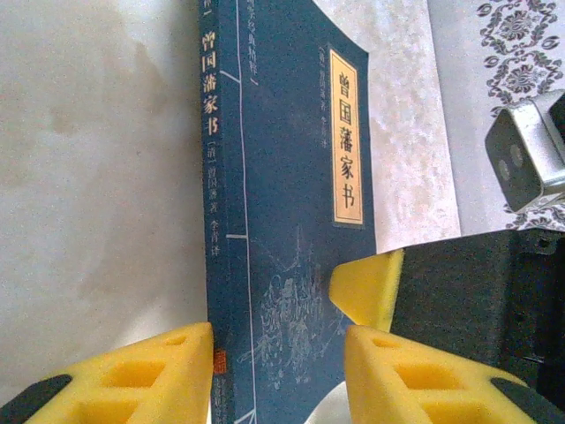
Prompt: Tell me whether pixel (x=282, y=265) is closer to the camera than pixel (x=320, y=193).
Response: Yes.

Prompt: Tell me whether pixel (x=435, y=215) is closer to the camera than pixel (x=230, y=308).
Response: No.

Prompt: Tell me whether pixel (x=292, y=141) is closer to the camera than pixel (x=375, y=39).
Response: Yes.

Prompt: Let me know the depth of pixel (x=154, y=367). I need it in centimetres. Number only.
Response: 7.2

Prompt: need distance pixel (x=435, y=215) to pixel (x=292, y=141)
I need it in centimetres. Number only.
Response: 24.0

